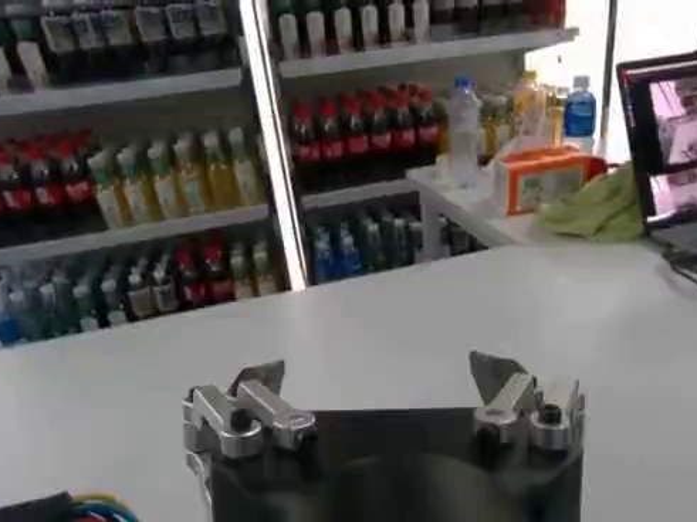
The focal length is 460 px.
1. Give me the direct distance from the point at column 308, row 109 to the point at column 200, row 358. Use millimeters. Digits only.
970
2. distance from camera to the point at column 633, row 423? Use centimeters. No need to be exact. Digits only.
35
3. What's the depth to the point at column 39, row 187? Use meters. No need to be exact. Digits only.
1.20
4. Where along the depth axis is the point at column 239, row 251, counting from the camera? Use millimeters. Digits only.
1418
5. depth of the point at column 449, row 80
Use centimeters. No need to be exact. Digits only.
165
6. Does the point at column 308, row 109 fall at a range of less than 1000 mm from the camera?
Nope
